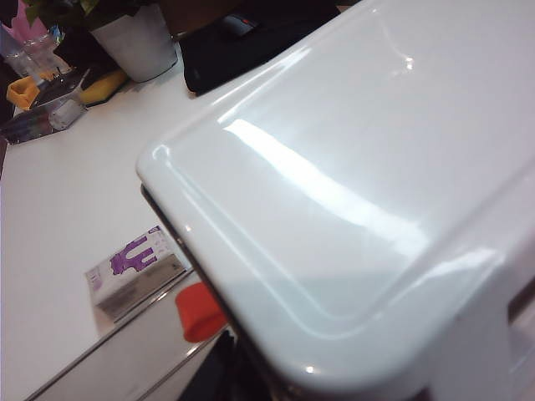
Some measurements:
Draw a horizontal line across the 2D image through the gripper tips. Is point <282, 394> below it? yes
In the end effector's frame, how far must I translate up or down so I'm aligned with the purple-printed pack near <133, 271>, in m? down: 0.13 meters
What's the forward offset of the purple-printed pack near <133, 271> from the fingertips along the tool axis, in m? 0.17 meters
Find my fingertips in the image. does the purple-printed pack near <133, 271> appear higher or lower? higher
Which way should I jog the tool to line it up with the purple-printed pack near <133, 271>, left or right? left
